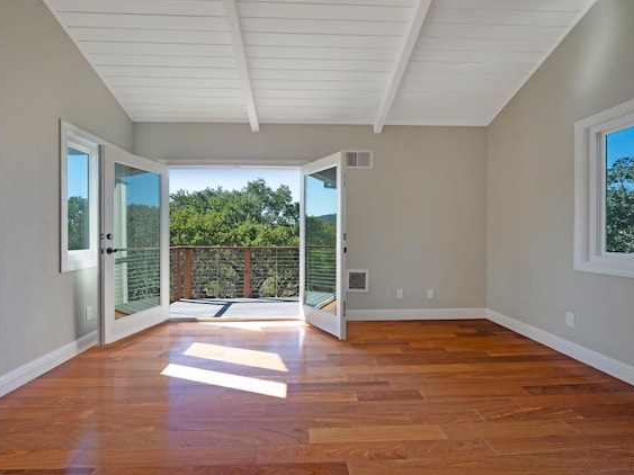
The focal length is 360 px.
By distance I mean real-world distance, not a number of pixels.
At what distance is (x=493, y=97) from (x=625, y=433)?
128 inches

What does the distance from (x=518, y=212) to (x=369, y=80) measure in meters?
2.05

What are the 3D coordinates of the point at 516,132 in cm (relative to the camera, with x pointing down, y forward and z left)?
(-111, 382, -210)

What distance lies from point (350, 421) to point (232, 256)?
13.8 ft

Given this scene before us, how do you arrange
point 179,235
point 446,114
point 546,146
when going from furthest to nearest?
point 179,235, point 446,114, point 546,146

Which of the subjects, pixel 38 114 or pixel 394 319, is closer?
pixel 38 114

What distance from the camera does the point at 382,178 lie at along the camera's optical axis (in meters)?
4.27

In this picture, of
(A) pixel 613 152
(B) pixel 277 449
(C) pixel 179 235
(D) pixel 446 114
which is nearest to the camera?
(B) pixel 277 449

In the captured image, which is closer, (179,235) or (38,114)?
(38,114)

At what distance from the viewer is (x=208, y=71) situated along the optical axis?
133 inches

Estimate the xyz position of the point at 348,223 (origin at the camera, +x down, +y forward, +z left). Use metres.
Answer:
(-0.16, 4.24, -0.37)

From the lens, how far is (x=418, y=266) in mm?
4302

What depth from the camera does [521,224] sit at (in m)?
3.73

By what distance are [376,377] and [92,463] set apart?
1723 mm

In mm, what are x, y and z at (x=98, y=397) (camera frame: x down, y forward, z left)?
(1009, 2245, 1373)

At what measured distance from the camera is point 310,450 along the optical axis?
5.61 feet

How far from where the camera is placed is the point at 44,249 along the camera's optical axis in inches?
106

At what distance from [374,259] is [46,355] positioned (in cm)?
320

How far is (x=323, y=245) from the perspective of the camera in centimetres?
392

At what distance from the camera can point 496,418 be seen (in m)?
2.01

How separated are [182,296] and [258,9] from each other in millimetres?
4264

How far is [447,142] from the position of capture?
433 centimetres

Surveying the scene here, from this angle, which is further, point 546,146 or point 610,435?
point 546,146
